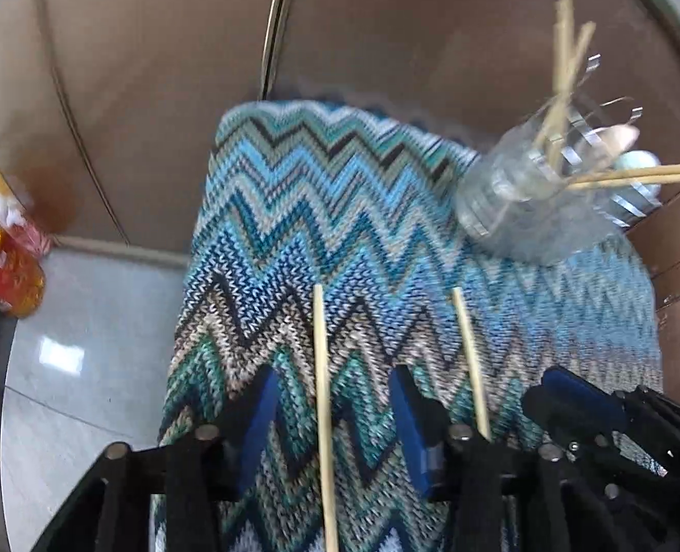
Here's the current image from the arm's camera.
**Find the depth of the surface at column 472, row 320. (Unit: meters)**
It's roughly 0.208 m from the lens.

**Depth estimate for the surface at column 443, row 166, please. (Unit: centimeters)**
Estimated at 27.0 cm.

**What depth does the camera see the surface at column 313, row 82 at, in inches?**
It's 9.9 in away.

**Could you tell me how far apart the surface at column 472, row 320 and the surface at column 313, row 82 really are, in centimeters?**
~24.4 cm

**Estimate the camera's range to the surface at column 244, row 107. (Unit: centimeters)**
23.6 cm, roughly.

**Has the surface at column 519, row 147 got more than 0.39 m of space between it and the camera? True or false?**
False.

